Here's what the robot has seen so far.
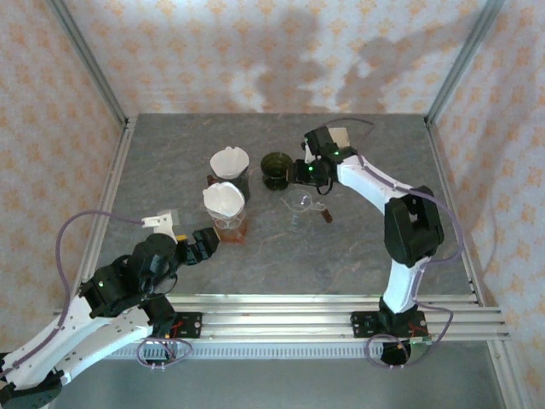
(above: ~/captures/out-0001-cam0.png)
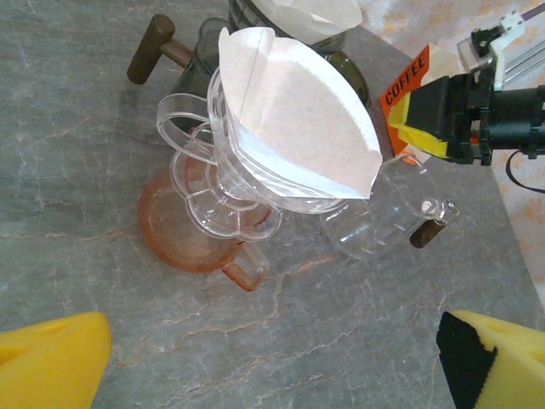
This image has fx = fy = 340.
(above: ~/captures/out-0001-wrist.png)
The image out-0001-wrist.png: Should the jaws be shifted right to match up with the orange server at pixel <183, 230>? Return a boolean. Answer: False
